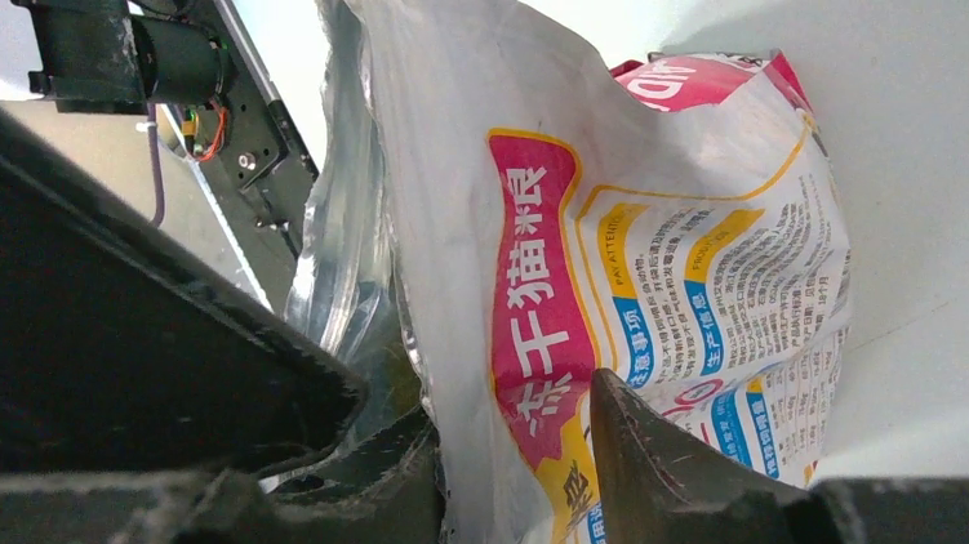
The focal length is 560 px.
Looking at the image, is the bag @ (618, 226) situated on the gripper's left or right?
Answer: right
Compute the distance along the gripper's forward axis from the finger tips to the bag @ (618, 226). (Unit: meters)
Answer: 0.035 meters
